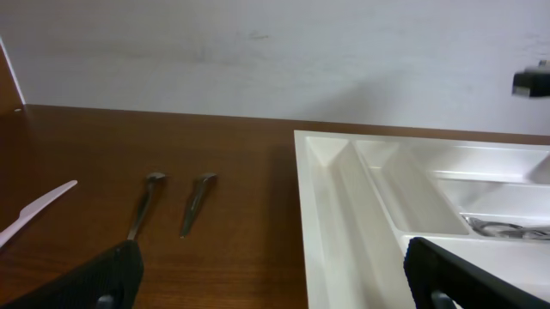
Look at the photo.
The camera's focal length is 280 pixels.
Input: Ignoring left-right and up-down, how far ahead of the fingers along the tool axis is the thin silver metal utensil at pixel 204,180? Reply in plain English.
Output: Approx. 282 millimetres.
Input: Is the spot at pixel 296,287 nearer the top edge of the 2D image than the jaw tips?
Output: No.
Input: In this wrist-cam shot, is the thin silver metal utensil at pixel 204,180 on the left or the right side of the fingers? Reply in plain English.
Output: For the thin silver metal utensil at pixel 204,180, it's left.
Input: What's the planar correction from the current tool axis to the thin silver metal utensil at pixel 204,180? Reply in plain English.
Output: The sideways and vertical offset from the gripper's axis to the thin silver metal utensil at pixel 204,180 is 105 millimetres left and 143 millimetres down.
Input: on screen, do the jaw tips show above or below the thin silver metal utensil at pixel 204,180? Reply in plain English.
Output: The jaw tips appear below the thin silver metal utensil at pixel 204,180 in the photo.
